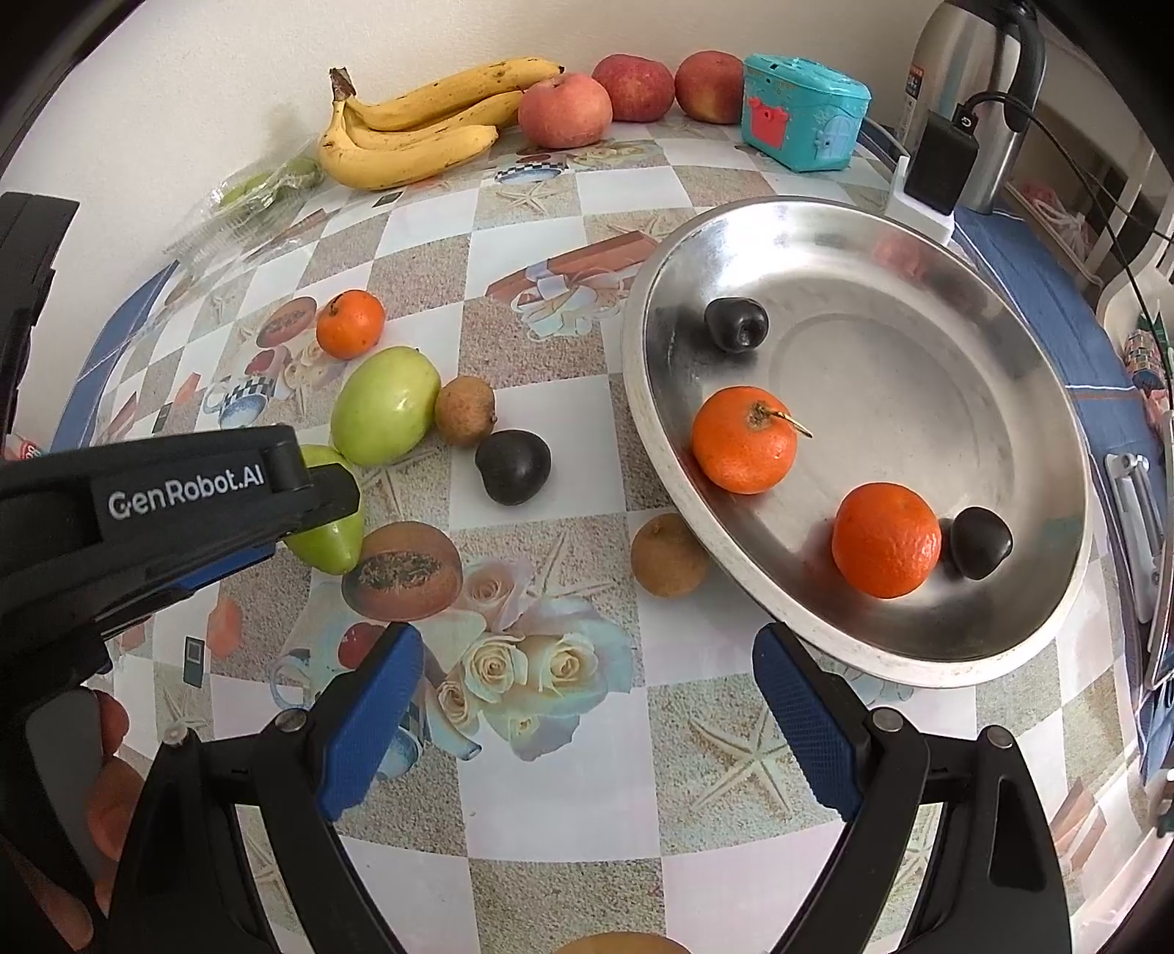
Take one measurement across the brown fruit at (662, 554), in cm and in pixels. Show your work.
Physical size ≈ 2.5 cm
Edges: (642, 526), (690, 592)
Apparent size = √((690 − 642)² + (592 − 526)²) = 82 px
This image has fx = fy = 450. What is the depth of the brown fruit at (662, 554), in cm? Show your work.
Depth = focal length × physical size ÷ apparent size = 450 × 2.5 ÷ 82 = 13.7 cm
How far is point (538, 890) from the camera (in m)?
0.110
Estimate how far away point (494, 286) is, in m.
0.206
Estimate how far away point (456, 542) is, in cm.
16.0
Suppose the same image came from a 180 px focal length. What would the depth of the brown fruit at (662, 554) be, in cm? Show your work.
Depth = focal length × physical size ÷ apparent size = 180 × 2.5 ÷ 82 = 5.5 cm
